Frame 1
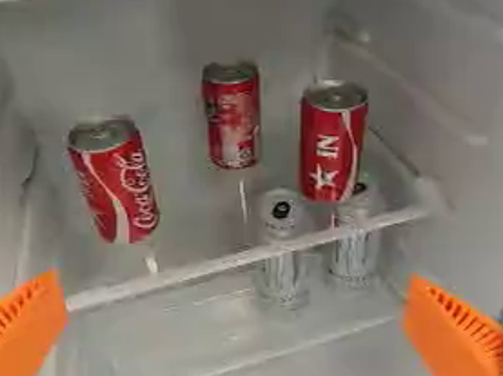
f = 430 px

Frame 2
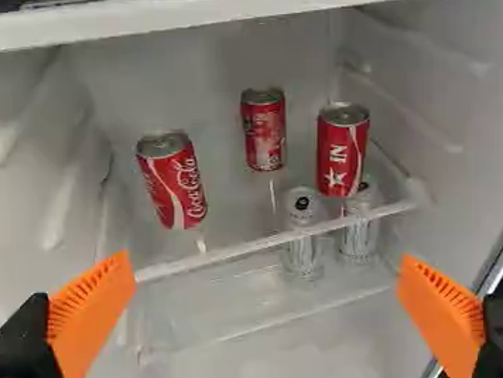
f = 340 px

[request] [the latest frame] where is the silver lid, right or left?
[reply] right
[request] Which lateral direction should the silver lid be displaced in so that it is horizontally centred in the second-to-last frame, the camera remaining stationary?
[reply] left
